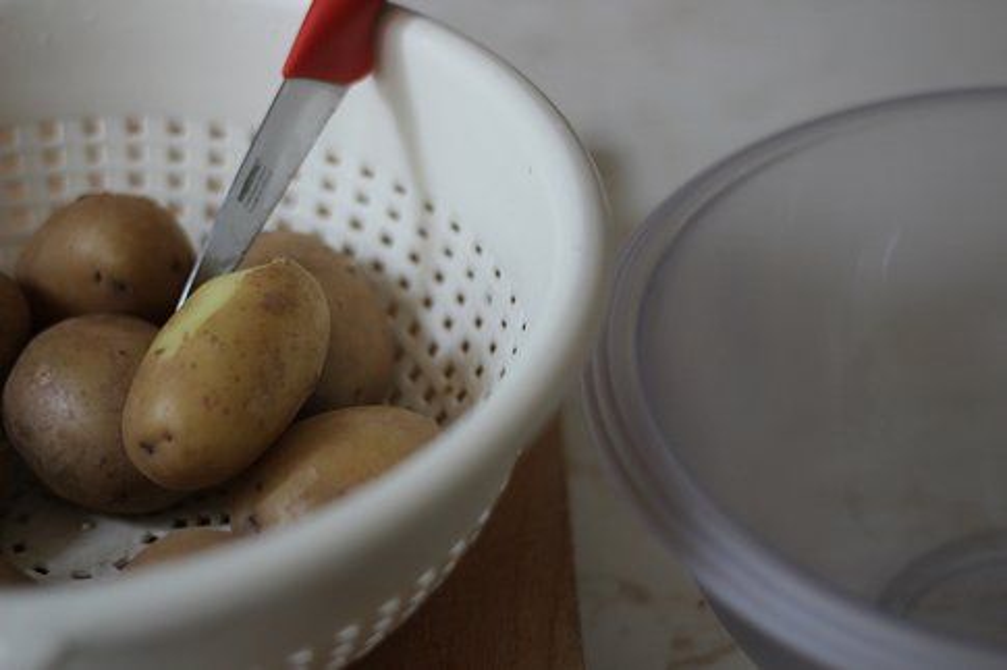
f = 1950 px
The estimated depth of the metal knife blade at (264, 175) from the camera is 0.60 m.
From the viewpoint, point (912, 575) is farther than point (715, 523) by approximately 0.12 m.
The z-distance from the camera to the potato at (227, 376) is 0.52 m.
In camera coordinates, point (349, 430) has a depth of 0.53 m.
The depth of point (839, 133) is 0.64 m.
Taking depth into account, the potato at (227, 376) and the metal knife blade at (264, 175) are 0.10 m apart.
